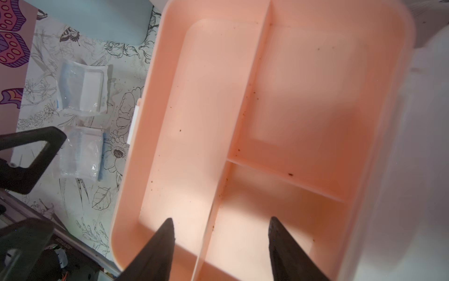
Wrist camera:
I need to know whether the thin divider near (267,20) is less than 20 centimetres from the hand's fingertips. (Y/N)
Y.
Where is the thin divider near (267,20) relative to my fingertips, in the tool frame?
3.1 centimetres to the right, 10.6 centimetres up, 6.6 centimetres forward.
